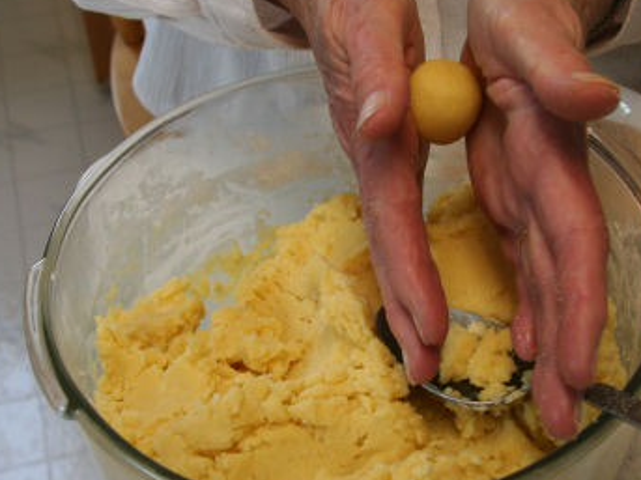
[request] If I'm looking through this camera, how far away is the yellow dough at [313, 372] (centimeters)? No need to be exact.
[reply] about 59 cm
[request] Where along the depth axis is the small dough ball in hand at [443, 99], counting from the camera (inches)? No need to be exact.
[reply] about 22 in
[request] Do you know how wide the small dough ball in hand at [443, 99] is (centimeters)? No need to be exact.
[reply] about 3 cm
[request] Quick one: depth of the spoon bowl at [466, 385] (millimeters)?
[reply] about 557 mm
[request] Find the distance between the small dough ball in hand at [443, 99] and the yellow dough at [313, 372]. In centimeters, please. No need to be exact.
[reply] about 14 cm
